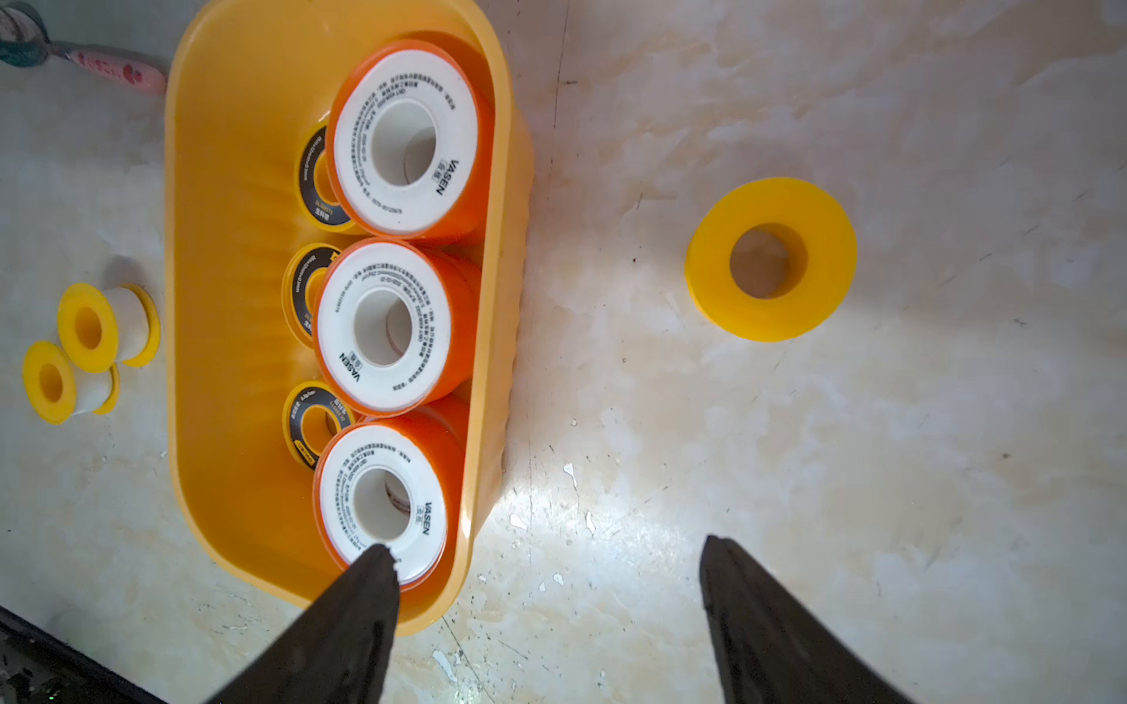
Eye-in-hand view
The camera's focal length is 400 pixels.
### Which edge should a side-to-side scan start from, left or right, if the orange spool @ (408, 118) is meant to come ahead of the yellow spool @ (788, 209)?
left

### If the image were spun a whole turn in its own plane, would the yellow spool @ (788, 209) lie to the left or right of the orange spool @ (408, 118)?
right

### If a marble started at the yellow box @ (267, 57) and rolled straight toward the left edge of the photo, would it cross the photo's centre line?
no

